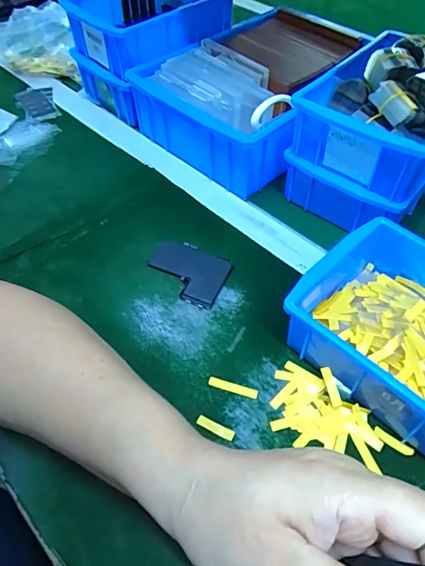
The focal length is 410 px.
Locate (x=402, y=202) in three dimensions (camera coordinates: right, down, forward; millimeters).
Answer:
(173, -74, 378)

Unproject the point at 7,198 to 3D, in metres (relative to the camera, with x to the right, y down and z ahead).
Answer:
(-0.237, -0.098, 0.481)

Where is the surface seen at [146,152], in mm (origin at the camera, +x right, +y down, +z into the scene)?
(-84, -168, 532)

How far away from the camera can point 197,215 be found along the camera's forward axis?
0.453 meters

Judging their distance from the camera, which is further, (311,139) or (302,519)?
(311,139)

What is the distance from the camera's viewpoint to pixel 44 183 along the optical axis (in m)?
0.511

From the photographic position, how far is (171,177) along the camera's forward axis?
494 millimetres

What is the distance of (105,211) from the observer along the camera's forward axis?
1.513 ft

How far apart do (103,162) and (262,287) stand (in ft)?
0.889

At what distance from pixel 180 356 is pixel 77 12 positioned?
0.456 m

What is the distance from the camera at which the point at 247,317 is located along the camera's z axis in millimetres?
378

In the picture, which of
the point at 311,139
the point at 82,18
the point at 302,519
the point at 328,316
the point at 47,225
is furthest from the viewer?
the point at 82,18

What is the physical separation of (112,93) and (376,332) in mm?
447

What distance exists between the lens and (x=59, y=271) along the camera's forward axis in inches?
16.16

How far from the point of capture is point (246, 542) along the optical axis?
14.7 centimetres

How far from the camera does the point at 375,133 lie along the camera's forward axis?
34.9 cm

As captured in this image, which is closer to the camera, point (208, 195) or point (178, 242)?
point (178, 242)

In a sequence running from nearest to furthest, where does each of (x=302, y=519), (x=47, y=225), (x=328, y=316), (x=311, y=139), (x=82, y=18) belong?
1. (x=302, y=519)
2. (x=328, y=316)
3. (x=311, y=139)
4. (x=47, y=225)
5. (x=82, y=18)

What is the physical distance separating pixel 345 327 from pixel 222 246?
14.9 centimetres

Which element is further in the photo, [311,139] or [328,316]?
[311,139]

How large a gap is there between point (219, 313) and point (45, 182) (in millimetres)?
292

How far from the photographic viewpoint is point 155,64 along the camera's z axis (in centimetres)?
51.4

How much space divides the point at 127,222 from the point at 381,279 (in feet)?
0.867
